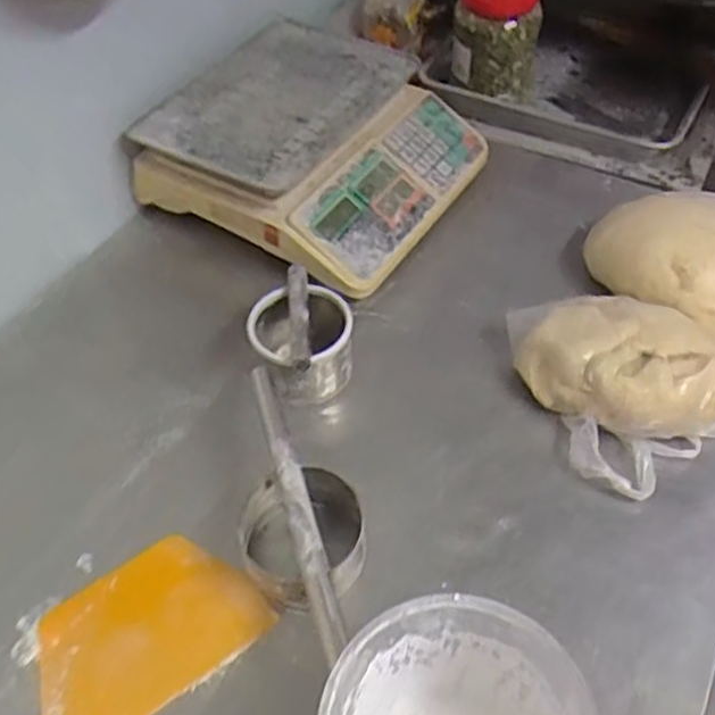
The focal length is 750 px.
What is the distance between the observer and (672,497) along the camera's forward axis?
73.8 centimetres

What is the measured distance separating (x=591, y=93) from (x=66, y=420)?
3.376 ft

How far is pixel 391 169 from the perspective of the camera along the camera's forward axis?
0.99m

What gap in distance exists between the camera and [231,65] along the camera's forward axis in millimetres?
1074

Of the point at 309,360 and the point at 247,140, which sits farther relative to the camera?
the point at 247,140

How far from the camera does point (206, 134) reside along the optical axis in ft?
3.21

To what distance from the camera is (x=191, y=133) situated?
0.98 metres

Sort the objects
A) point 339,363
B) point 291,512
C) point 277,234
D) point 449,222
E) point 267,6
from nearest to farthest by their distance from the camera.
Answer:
1. point 291,512
2. point 339,363
3. point 277,234
4. point 449,222
5. point 267,6

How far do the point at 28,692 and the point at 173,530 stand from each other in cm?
18.0

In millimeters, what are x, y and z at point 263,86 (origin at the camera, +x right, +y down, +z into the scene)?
(-131, -376, 1041)

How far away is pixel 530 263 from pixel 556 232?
9.8 centimetres

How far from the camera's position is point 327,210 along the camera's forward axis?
0.91m

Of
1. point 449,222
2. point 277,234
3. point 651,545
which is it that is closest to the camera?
point 651,545

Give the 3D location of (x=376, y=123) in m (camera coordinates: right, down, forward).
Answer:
(0.025, -0.307, 0.981)

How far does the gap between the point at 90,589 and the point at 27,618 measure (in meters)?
0.06

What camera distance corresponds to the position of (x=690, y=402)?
74.8 centimetres

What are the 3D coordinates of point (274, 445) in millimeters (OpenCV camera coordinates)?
(-76, 80, 682)

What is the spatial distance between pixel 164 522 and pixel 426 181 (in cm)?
55.3

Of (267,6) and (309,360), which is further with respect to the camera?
(267,6)

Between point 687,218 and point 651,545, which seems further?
point 687,218

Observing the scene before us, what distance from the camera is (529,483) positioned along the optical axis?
745mm

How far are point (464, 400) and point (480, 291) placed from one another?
0.583 feet

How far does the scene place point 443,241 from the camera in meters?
0.97
